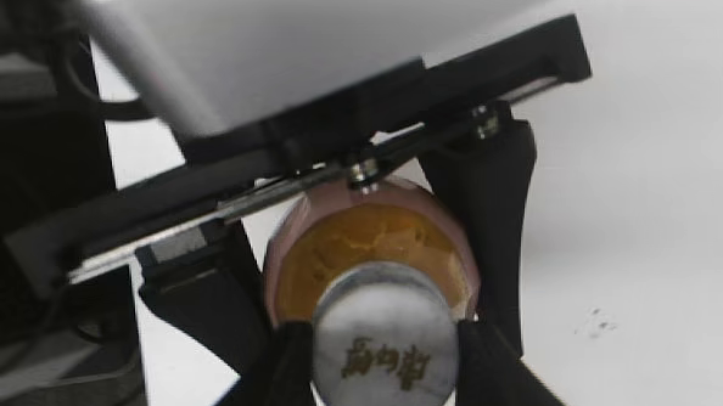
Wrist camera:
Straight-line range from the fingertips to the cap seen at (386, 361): 1.3 cm.
